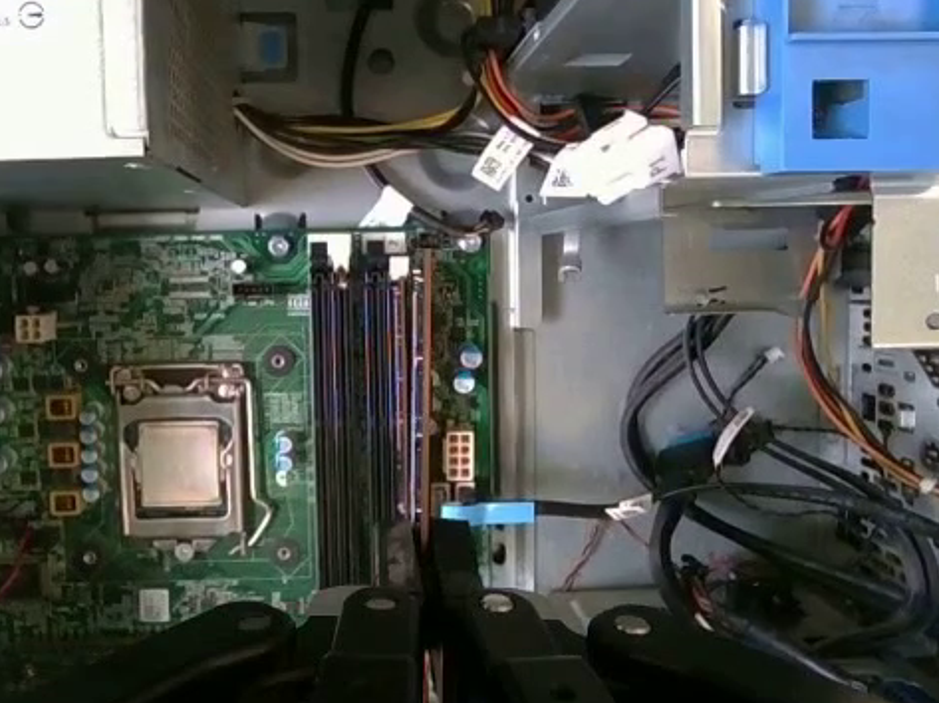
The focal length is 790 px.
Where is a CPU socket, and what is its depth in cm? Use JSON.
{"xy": [185, 418], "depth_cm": 29.5}
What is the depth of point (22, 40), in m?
0.152
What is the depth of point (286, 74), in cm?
30.1
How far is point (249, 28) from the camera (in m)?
0.300
